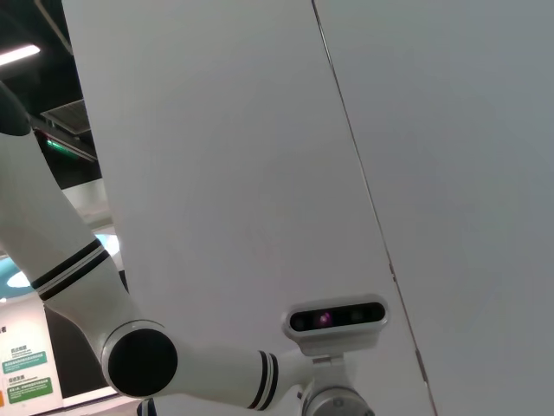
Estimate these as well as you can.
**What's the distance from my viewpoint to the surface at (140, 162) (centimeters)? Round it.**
86 cm.

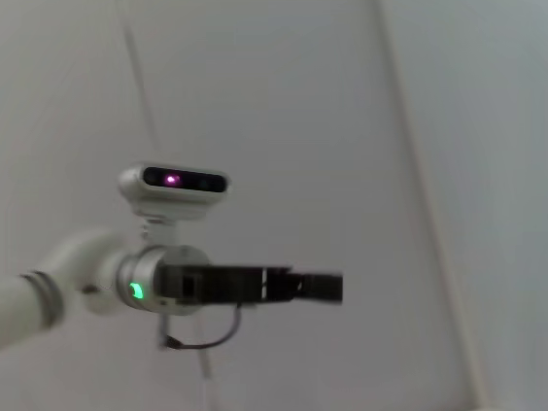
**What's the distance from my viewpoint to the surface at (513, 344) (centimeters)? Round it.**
85 cm.

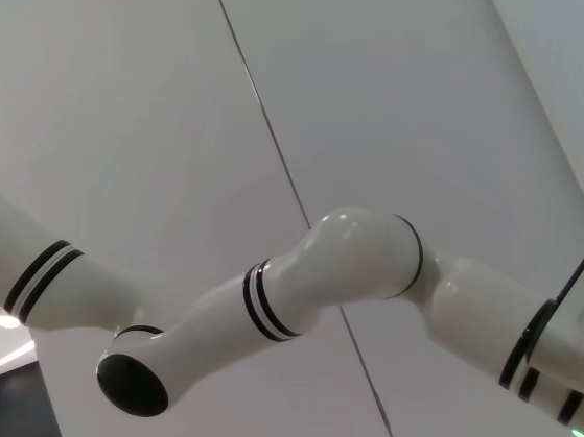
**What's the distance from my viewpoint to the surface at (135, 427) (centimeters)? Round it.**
84 cm.

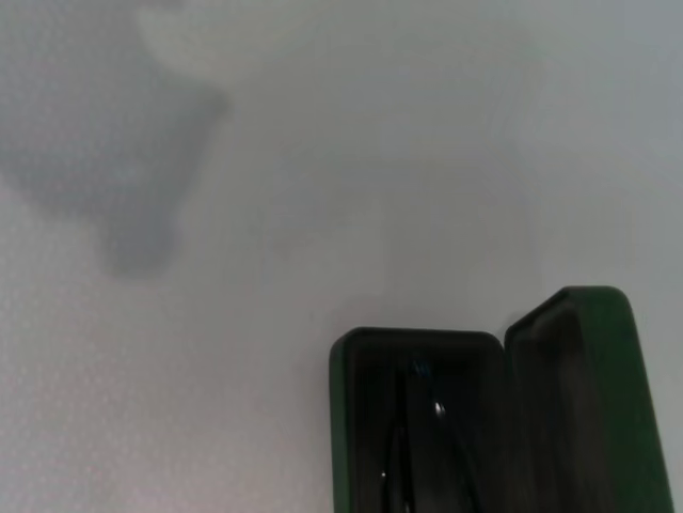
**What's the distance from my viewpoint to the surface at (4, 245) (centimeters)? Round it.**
19 cm.

